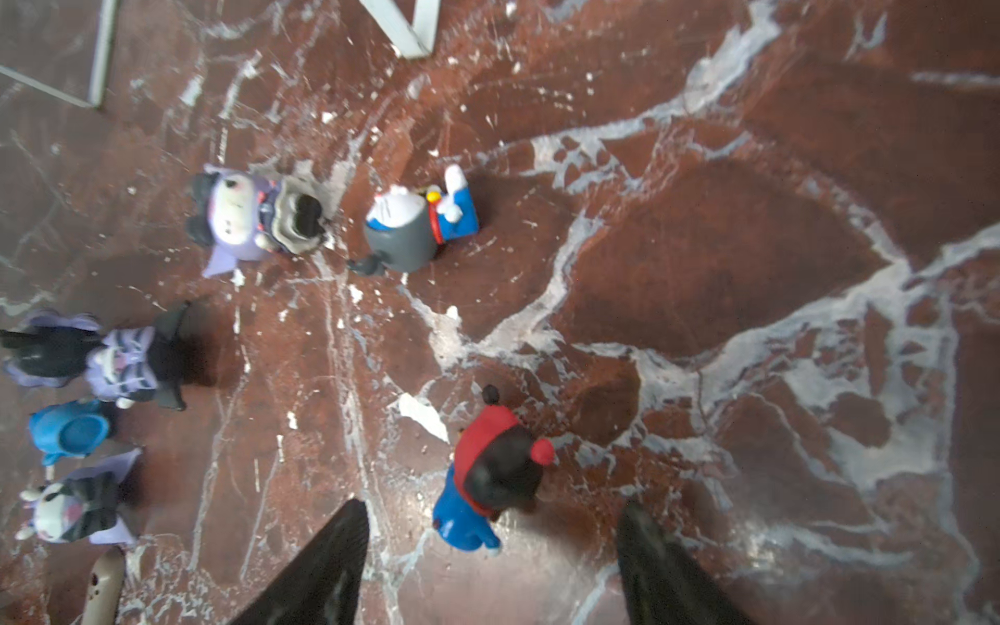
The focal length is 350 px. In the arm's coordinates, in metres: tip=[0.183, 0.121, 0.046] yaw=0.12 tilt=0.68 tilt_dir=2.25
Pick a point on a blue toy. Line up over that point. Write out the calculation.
Blue toy: pixel (460, 524)
Spot straight below the gripper: (499, 498)
Gap right in the picture ≈ -0.014 m
Gap up in the picture ≈ -0.010 m
Picture right, in the arm's axes = (cos(yaw), sin(yaw)) = (cos(0.12), sin(0.12)) = (0.993, 0.120)
Picture up, in the arm's axes = (-sin(yaw), cos(yaw)) = (-0.120, 0.993)
Move = gap right × picture right + gap up × picture up = -0.014 × (0.993, 0.120) + (-0.010) × (-0.120, 0.993) = (-0.013, -0.012) m
New position = tip + move = (0.183, 0.121) + (-0.013, -0.012) = (0.170, 0.109) m
Length of the move = √((-0.013)² + (-0.012)²) = 0.018 m
Lined up before moving (within 0.02 m)? 0.018 < 0.02, so yes
